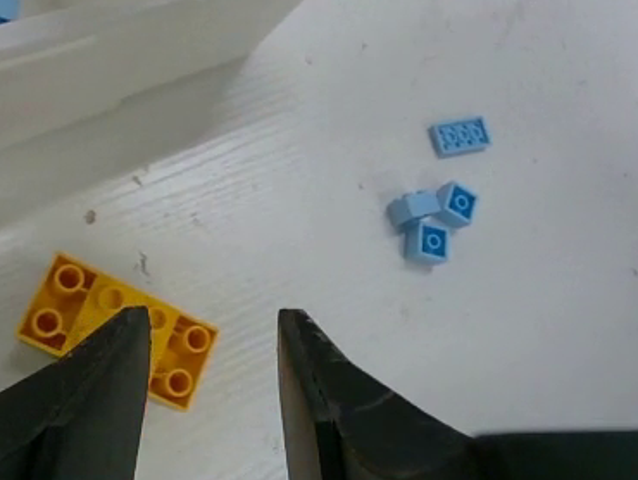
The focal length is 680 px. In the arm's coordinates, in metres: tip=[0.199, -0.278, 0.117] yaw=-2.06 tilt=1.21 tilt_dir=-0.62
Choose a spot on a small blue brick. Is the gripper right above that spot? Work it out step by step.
Small blue brick: pixel (457, 137)
Spot straight below the gripper: (130, 377)
Gap right in the picture ~ 0.155 m
Gap up in the picture ~ 0.121 m
Picture right, in the arm's axes = (cos(yaw), sin(yaw)) = (cos(-2.06), sin(-2.06)) = (-0.470, -0.883)
Picture up, in the arm's axes = (-sin(yaw), cos(yaw)) = (0.883, -0.470)
Move = gap right * picture right + gap up * picture up = 0.155 * (-0.470, -0.883) + 0.121 * (0.883, -0.470) = (0.034, -0.194) m
New position = tip + move = (0.199, -0.278) + (0.034, -0.194) = (0.233, -0.472) m
Distance to move = sqrt(0.034**2 + (-0.194)**2) = 0.197 m
Lined up (within 0.02 m)? 0.197 >= 0.02, so no
